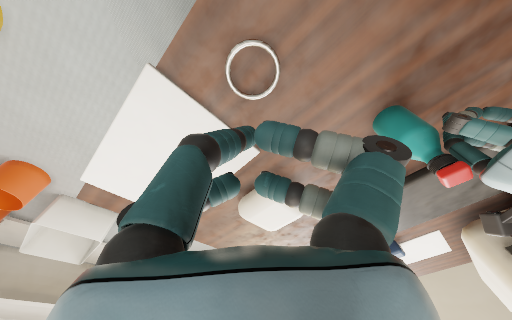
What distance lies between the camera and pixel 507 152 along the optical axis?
172mm

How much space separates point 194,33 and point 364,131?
12.57 inches

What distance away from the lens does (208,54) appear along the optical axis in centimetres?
24.3

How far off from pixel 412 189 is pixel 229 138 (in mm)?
501

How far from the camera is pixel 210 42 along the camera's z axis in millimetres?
235

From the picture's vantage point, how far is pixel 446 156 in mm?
222

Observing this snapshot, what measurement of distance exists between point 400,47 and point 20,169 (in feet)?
6.553

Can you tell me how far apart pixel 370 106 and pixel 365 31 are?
0.115 metres

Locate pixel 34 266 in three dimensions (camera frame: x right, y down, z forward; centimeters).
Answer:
(-239.1, 115.0, 194.0)

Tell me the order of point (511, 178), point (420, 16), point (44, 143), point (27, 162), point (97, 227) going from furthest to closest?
point (97, 227), point (27, 162), point (44, 143), point (420, 16), point (511, 178)

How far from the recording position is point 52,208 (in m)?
1.346

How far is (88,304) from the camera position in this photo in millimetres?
29

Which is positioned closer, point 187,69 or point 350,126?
point 187,69

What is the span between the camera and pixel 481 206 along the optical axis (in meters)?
0.523

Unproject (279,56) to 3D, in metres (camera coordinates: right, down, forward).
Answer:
(0.033, -0.144, 0.250)

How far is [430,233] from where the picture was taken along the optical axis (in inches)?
23.88

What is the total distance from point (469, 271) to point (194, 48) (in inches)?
97.98

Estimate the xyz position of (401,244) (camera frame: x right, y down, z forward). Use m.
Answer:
(0.524, 0.305, 0.648)

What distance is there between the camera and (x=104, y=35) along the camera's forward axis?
0.813 m

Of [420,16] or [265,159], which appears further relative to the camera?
[265,159]

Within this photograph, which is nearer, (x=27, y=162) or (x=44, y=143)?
(x=44, y=143)

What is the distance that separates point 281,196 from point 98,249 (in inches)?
105.80

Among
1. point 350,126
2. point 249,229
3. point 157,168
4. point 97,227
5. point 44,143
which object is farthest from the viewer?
point 97,227
